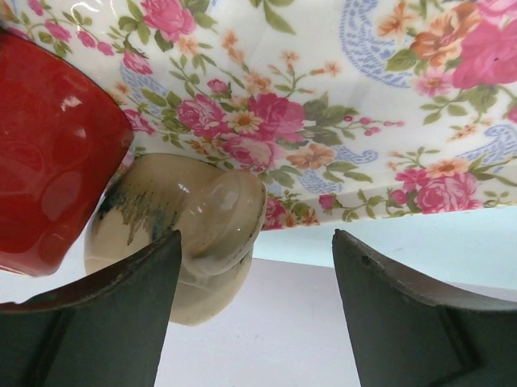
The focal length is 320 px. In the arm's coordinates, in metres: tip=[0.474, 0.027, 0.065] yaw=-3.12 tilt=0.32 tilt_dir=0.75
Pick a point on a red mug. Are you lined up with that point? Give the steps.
Red mug: at (67, 136)
Going straight down, the gripper lands at: (259, 224)
Offset right in the image ≈ -0.088 m
Offset up in the image ≈ 0.032 m
Image right, in the arm's axes = (cos(yaw), sin(yaw)) = (cos(-3.12), sin(-3.12)) = (-1.000, -0.022)
Image up, in the arm's axes = (-sin(yaw), cos(yaw)) = (0.022, -1.000)
Move = offset right × image right + offset up × image up = -0.088 × (-1.000, -0.022) + 0.032 × (0.022, -1.000) = (0.089, -0.030) m
Goal = tip + move = (0.474, 0.027) + (0.089, -0.030) = (0.563, -0.003) m
Distance to move = √(0.089² + (-0.030)²) = 0.094 m
Lined up (within 0.02 m)? 0.094 ≥ 0.02, so no
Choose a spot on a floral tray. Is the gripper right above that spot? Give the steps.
Floral tray: at (367, 108)
Going straight down, the gripper lands at: (259, 224)
Offset right in the image ≈ 0.035 m
Offset up in the image ≈ 0.044 m
Image right, in the arm's axes = (cos(yaw), sin(yaw)) = (cos(-3.12), sin(-3.12)) = (-1.000, -0.022)
Image up, in the arm's axes = (-sin(yaw), cos(yaw)) = (0.022, -1.000)
Move = offset right × image right + offset up × image up = 0.035 × (-1.000, -0.022) + 0.044 × (0.022, -1.000) = (-0.034, -0.045) m
Goal = tip + move = (0.474, 0.027) + (-0.034, -0.045) = (0.440, -0.018) m
Distance to move = √((-0.034)² + (-0.045)²) = 0.056 m
Lined up (within 0.02 m)? 0.056 ≥ 0.02, so no
